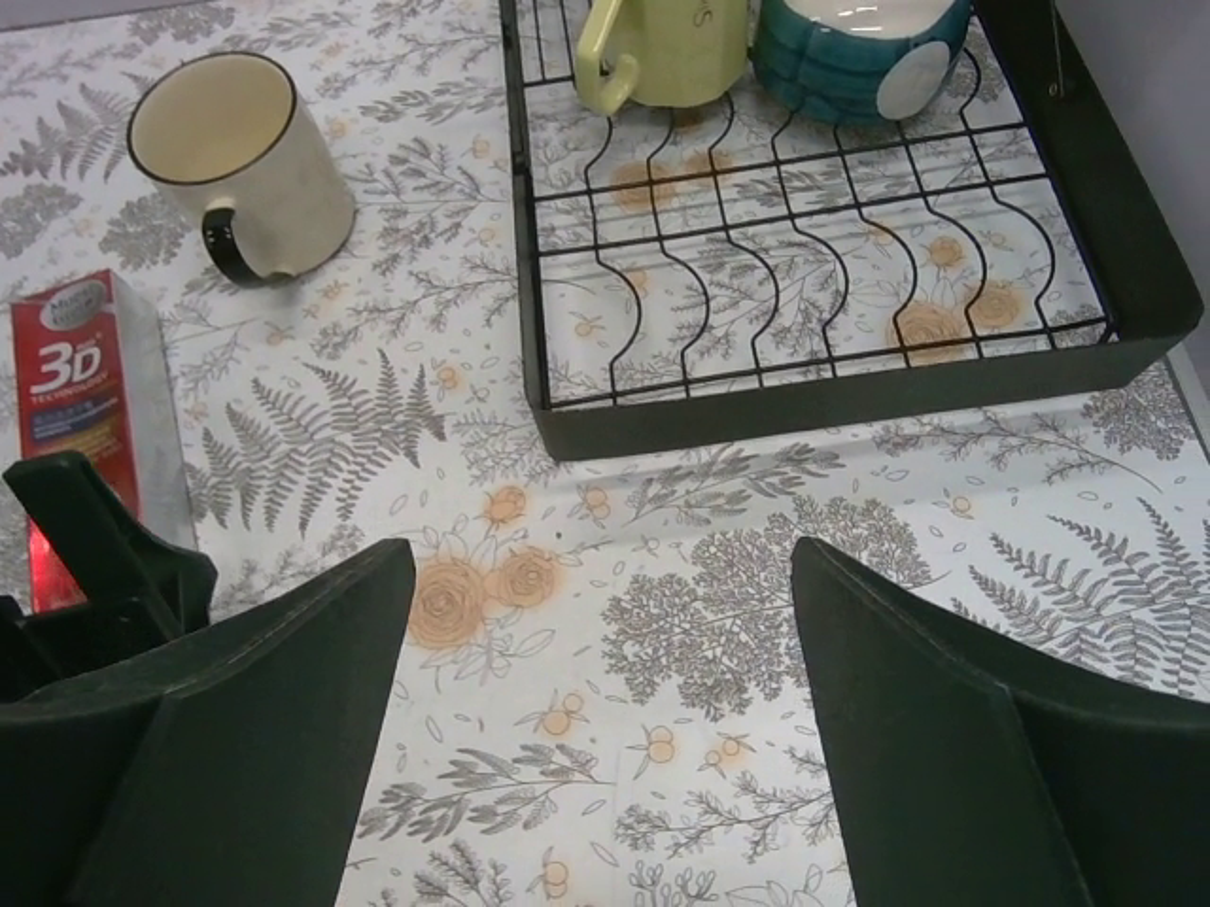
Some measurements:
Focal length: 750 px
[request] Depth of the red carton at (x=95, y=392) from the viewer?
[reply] I'd estimate 14.7 in.
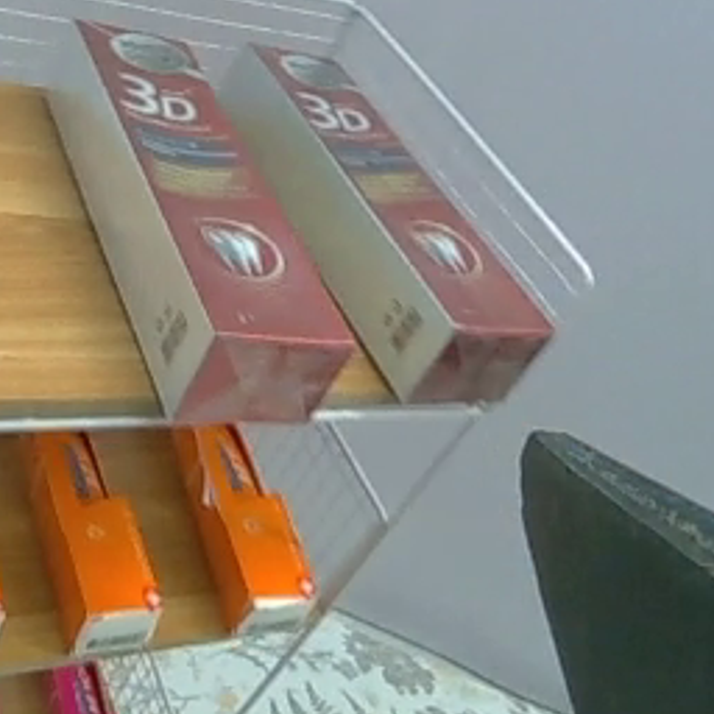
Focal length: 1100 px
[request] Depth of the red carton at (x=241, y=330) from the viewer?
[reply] I'd estimate 13.6 in.
